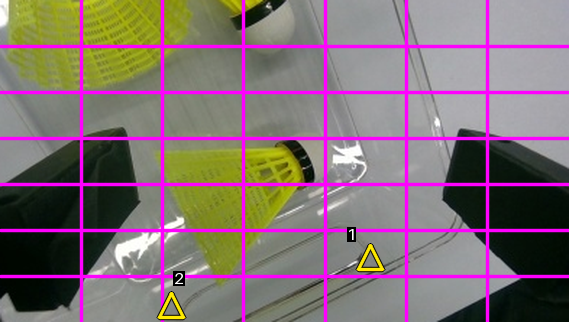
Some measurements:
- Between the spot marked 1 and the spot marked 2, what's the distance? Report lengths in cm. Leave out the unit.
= 12.7
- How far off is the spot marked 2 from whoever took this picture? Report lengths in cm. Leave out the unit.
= 18.3
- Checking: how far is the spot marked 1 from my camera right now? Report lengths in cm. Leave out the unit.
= 20.5
